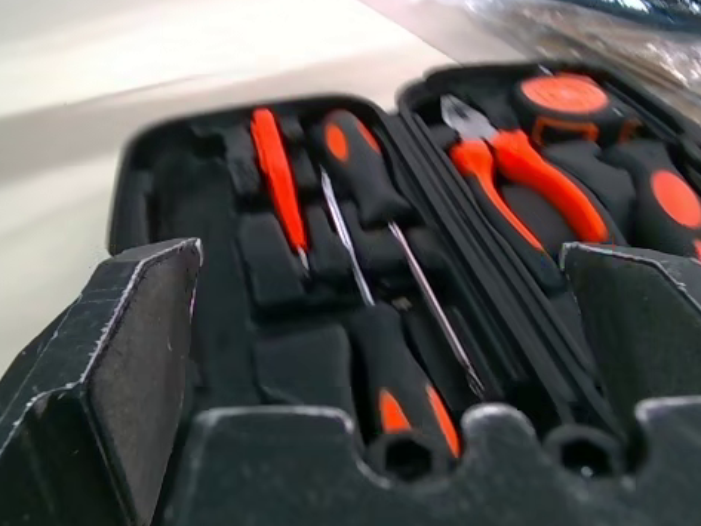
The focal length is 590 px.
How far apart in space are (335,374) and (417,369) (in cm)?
2.9

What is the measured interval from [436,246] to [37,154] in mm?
250

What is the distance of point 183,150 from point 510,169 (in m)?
0.17

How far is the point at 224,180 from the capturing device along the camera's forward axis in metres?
0.30

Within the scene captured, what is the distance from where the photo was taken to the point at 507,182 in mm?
289

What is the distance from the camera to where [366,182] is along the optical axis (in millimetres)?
282

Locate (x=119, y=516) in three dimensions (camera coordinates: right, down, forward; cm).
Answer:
(-2.6, 2.8, 6.5)

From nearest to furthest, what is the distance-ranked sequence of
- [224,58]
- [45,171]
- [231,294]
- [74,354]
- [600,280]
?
1. [74,354]
2. [600,280]
3. [231,294]
4. [45,171]
5. [224,58]

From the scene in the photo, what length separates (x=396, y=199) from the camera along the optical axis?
10.67 inches

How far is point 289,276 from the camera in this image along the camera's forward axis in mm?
240

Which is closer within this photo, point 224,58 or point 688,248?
point 688,248

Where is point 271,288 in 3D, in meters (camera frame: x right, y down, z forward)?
(-0.032, 0.010, 0.237)

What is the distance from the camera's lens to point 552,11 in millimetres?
418

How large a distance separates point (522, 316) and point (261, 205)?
0.450 feet

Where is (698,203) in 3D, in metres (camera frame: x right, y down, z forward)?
(0.154, -0.026, 0.256)

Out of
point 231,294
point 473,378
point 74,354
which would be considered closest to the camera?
point 74,354

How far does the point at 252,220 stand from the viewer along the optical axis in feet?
0.86

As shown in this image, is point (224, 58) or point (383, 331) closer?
point (383, 331)

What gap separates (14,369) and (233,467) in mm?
29

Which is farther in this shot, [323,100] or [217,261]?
[323,100]

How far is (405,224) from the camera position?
270 mm

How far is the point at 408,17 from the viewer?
0.48 m

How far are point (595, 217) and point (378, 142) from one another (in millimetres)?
117
